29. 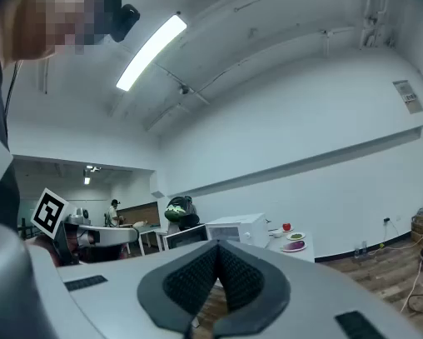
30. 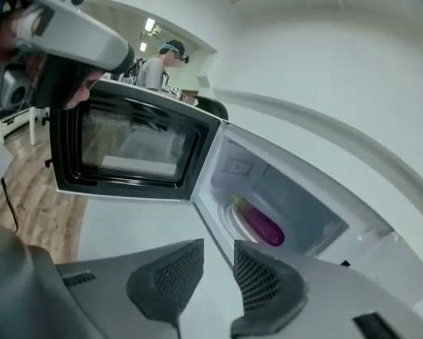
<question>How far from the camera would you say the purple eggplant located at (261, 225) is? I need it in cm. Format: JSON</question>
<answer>{"estimate_cm": 28}</answer>
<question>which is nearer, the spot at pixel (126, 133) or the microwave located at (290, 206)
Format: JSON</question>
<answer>{"estimate": "spot at pixel (126, 133)"}</answer>
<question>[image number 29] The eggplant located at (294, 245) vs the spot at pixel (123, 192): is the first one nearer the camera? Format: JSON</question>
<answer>{"estimate": true}</answer>
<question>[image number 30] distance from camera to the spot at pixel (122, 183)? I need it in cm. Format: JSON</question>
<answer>{"estimate_cm": 27}</answer>
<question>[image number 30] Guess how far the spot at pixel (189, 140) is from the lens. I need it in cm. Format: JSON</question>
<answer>{"estimate_cm": 29}</answer>
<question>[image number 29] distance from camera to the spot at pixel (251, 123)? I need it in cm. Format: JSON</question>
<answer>{"estimate_cm": 186}</answer>
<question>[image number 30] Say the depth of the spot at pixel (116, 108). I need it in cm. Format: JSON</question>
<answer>{"estimate_cm": 19}</answer>
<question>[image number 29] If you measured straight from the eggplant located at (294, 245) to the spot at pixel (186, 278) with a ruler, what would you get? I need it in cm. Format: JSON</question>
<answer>{"estimate_cm": 91}</answer>
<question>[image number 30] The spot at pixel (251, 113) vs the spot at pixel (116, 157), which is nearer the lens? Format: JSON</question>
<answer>{"estimate": "spot at pixel (116, 157)"}</answer>
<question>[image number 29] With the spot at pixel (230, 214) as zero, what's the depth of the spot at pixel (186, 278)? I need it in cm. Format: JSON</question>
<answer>{"estimate_cm": -198}</answer>
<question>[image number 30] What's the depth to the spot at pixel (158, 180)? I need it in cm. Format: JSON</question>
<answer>{"estimate_cm": 31}</answer>
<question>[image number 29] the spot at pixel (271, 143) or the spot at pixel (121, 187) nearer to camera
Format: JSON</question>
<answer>{"estimate": "spot at pixel (271, 143)"}</answer>
